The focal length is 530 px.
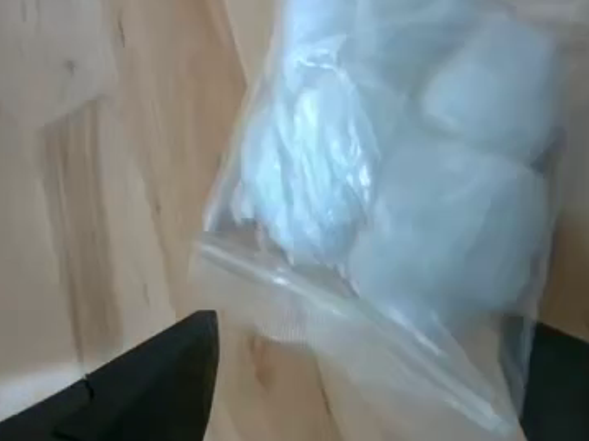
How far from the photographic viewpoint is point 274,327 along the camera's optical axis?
146mm

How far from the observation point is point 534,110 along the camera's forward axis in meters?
0.10

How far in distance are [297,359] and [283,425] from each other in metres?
0.02

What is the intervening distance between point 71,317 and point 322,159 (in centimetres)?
11.6

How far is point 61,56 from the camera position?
0.624 feet

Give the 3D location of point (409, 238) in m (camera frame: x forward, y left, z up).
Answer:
(0.101, -0.022, -0.003)

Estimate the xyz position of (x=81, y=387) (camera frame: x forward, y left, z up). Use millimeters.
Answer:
(73, 29, -23)

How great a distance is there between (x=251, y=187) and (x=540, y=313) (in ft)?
0.24

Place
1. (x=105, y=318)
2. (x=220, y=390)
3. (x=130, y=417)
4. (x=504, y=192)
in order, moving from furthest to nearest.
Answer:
(x=105, y=318)
(x=220, y=390)
(x=504, y=192)
(x=130, y=417)

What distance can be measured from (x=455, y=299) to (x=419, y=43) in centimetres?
5.1

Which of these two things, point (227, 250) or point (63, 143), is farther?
point (63, 143)

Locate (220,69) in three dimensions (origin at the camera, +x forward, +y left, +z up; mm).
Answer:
(160, 22, 45)

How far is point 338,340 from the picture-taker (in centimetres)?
13.7

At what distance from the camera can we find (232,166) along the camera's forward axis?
0.510ft

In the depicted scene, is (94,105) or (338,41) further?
(94,105)

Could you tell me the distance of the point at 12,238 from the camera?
0.20 metres

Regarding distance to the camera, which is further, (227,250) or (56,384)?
(56,384)

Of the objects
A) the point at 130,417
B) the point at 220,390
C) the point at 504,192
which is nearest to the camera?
the point at 130,417

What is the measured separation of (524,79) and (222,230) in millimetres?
90

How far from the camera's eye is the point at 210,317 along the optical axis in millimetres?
105

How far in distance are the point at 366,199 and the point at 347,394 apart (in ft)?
0.19

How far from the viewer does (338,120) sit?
10.7 cm

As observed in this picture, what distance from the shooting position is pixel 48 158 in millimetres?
190
